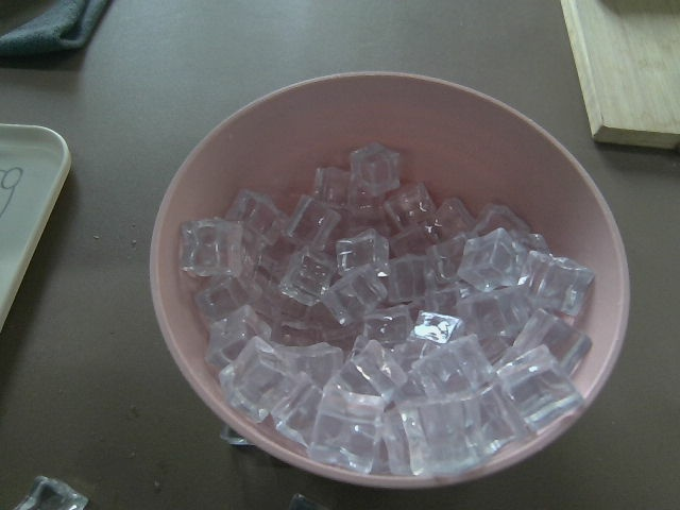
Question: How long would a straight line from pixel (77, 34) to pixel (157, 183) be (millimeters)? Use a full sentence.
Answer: Taking depth into account, pixel (77, 34) and pixel (157, 183) are 176 millimeters apart.

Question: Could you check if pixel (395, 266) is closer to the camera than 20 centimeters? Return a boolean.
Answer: false

